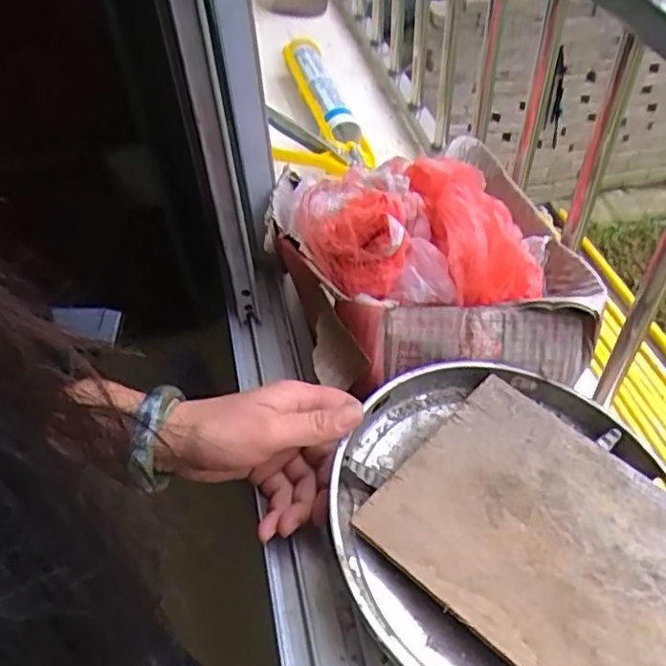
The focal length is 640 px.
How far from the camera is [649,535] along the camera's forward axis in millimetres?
389

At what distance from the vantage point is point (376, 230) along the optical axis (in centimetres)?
45.9

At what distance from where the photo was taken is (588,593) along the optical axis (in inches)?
14.09

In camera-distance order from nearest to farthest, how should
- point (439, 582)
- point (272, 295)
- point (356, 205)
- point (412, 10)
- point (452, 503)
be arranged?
point (439, 582) < point (452, 503) < point (356, 205) < point (272, 295) < point (412, 10)

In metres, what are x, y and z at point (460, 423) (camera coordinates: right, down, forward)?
(0.087, 0.061, 0.435)

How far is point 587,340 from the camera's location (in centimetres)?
47.1

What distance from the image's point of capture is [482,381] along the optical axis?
0.462 metres

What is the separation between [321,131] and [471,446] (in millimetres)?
498

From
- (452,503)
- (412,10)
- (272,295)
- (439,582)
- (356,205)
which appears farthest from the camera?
(412,10)

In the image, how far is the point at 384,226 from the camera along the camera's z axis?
455 mm

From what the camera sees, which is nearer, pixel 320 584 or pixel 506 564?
pixel 506 564

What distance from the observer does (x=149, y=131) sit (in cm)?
143.5

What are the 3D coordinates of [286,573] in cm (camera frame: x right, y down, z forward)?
(-3.0, 15.7, 41.9)

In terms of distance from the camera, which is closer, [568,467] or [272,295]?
[568,467]

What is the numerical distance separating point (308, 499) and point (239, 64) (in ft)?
1.003

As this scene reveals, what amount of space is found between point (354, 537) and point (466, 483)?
8.0cm

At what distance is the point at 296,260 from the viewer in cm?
49.7

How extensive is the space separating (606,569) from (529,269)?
8.38 inches

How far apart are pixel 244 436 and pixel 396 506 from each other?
100 millimetres

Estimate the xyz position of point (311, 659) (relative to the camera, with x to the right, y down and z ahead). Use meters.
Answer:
(-0.013, 0.198, 0.388)

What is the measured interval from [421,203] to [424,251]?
4.6 cm

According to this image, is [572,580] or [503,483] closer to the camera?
[572,580]

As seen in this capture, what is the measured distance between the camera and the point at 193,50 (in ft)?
1.243
